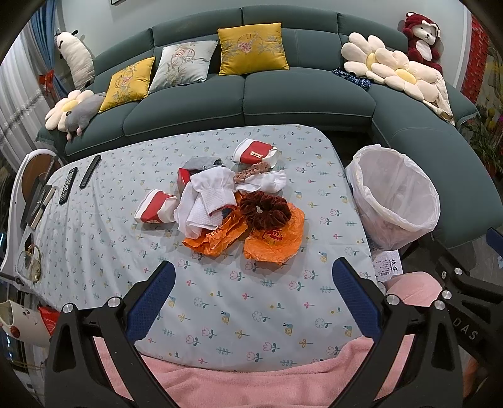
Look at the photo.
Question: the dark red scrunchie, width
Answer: 7.5 cm

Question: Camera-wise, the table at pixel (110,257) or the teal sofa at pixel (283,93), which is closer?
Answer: The table

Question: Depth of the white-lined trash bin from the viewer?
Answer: 47.4 cm

